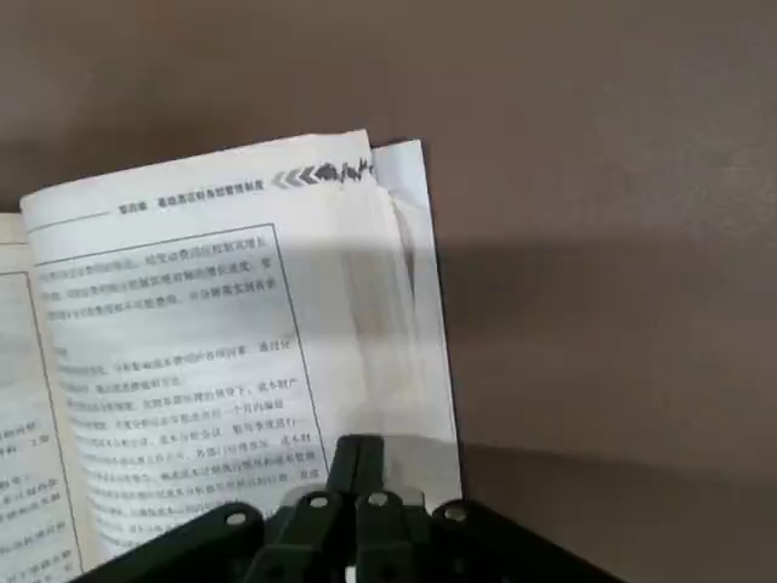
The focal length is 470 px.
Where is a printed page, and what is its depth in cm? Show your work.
Position in the image: (196, 292)
Opposite edges: (191, 159), (266, 509)
Size in the image = sqrt((266 - 191)**2 + (509 - 159)**2) = 358 px
Real size ~ 11.8 cm
Distance from the camera = focal length * real size / size in the image = 470 * 11.8 / 358 = 15.5 cm
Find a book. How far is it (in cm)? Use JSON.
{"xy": [220, 312], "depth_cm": 15.2}
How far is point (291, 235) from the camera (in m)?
0.145
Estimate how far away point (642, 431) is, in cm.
13.3
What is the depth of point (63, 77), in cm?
20.3
